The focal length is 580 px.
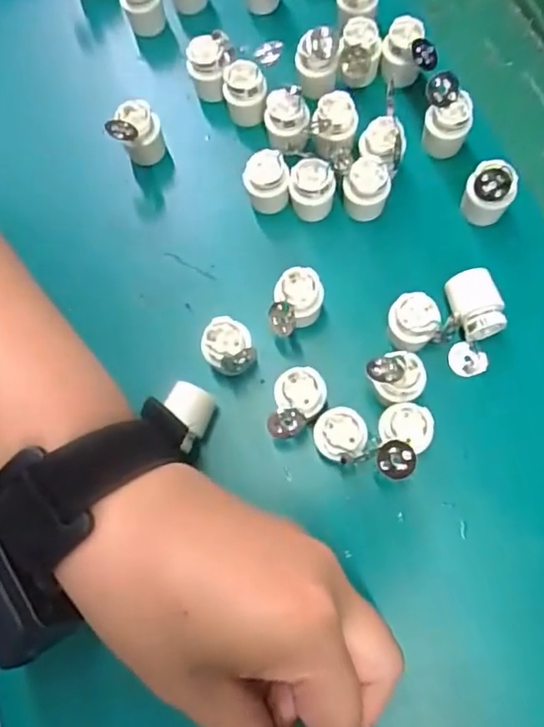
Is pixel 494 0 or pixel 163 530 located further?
pixel 494 0

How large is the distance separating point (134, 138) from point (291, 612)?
222 millimetres

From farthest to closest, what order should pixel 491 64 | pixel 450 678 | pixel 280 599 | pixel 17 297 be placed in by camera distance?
pixel 491 64, pixel 450 678, pixel 17 297, pixel 280 599

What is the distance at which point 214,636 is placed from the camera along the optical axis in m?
0.172

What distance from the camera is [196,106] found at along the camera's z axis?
12.46 inches

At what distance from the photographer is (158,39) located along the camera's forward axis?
32.4cm

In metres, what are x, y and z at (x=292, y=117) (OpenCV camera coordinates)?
(0.010, -0.117, 0.274)

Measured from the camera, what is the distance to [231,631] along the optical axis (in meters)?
0.171

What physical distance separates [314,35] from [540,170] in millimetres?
130

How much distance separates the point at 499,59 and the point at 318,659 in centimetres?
30.2

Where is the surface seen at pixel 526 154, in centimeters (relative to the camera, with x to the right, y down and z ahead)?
(12.9, -10.5, 29.0)

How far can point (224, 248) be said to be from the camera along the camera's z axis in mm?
282

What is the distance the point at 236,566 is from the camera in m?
0.180

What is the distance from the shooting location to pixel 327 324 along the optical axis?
0.918 ft

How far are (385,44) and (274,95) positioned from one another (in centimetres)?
6.5

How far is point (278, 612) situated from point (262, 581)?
0.010m

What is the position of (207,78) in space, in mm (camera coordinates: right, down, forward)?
(-32, -143, 288)

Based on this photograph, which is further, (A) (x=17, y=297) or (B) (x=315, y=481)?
(B) (x=315, y=481)

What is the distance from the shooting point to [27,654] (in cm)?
21.0

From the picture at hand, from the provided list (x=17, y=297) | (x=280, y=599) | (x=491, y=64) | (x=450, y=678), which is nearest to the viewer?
(x=280, y=599)

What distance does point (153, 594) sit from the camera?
0.174 metres

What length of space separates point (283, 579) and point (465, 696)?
14.8 centimetres
